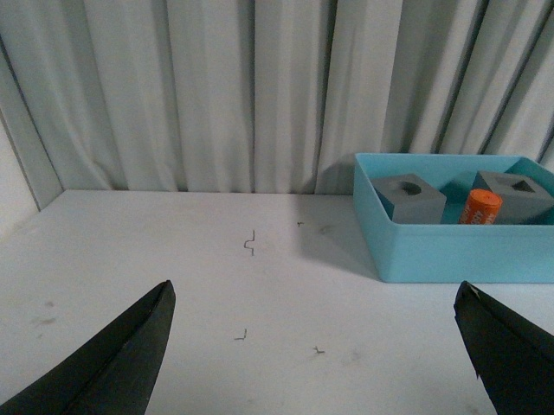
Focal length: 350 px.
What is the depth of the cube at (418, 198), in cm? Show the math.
Real size ≈ 9.6 cm
Opposite edges: (380, 198), (446, 198)
Size in the image = 446 - 380 = 66 px
Depth = focal length × real size / size in the image = 350 × 9.6 / 66 = 50.9 cm
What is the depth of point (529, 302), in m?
0.456
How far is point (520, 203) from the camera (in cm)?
52.6
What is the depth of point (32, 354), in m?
0.380
